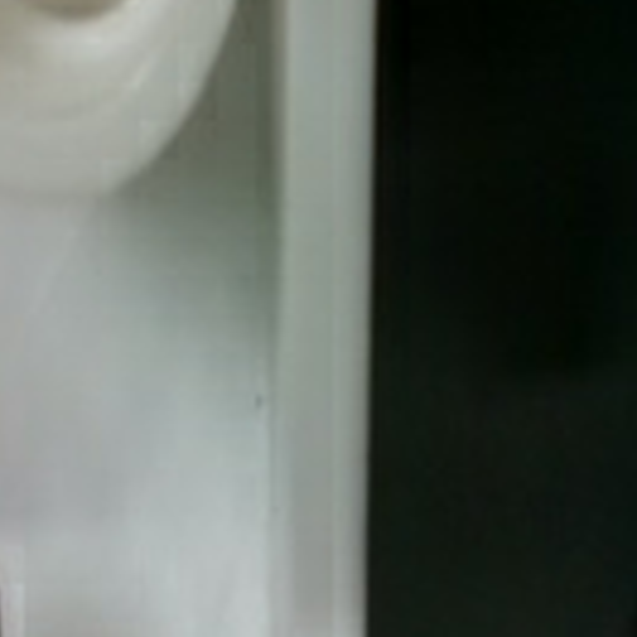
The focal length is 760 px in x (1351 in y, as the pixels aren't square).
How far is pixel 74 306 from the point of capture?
88 millimetres

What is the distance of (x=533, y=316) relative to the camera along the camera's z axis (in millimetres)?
100

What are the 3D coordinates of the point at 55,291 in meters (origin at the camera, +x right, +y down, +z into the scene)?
(-0.031, -0.002, 0.087)

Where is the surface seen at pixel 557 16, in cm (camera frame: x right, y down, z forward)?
(2.8, -2.0, 9.1)

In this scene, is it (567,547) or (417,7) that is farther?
(567,547)

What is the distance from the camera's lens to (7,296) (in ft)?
0.283

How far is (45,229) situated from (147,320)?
13 mm

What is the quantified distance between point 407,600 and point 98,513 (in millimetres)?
42

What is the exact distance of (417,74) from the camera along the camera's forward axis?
0.091 metres

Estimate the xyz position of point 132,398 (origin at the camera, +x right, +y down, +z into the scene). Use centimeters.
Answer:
(-2.3, 0.5, 9.2)

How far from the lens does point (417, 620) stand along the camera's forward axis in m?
0.108

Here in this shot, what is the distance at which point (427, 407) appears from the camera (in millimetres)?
101

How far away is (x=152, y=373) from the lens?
91mm

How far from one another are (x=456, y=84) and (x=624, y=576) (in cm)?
4.8

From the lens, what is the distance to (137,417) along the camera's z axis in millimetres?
92

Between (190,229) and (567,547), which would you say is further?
(567,547)

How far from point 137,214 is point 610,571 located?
0.071 metres

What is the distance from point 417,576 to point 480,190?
32 mm

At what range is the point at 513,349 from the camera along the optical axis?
101mm

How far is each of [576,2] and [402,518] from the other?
0.043 meters
